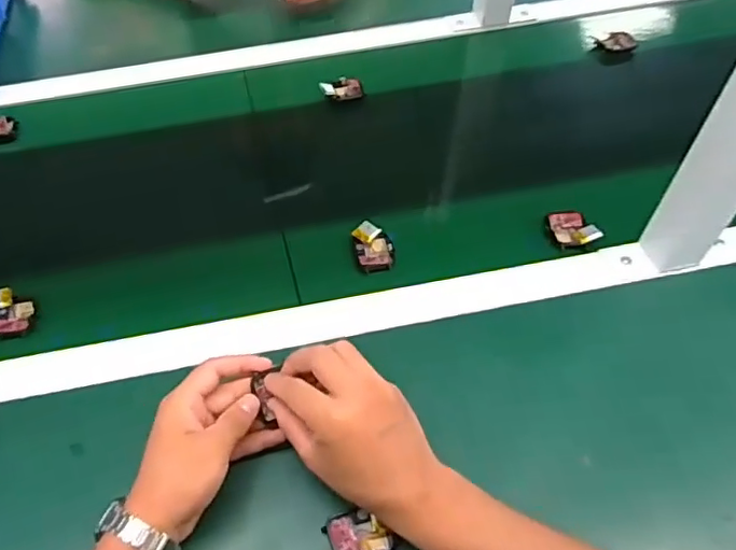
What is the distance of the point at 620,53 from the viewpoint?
32.35 inches

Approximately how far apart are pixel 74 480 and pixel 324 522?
0.793 feet

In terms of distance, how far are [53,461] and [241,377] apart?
0.206 m

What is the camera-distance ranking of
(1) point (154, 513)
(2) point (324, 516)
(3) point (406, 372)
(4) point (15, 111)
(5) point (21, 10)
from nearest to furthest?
(1) point (154, 513) → (2) point (324, 516) → (3) point (406, 372) → (4) point (15, 111) → (5) point (21, 10)

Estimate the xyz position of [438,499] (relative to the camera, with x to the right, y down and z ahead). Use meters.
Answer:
(0.042, 0.140, 0.391)

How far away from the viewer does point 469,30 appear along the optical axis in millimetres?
847

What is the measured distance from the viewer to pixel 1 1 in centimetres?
83.2

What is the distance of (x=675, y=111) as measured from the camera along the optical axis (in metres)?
0.815

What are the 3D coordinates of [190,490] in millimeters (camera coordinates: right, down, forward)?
(-115, 139, 388)

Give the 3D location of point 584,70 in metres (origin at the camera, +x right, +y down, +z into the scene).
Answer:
(0.282, -0.271, 0.862)

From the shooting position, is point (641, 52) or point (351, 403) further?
point (641, 52)

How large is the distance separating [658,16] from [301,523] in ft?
2.484

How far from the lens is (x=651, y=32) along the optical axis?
842 millimetres

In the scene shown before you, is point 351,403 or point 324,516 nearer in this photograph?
point 351,403

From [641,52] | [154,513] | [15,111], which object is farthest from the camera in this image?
[641,52]

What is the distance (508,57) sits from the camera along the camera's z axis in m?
0.904

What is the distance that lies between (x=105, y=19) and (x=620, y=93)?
0.726 metres

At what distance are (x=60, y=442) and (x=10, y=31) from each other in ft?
2.182

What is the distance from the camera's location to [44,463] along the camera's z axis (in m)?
0.499

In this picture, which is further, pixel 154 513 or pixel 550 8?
pixel 550 8

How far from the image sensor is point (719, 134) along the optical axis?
505 millimetres

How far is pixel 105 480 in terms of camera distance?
0.543 meters

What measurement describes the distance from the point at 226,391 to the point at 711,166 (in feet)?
1.377
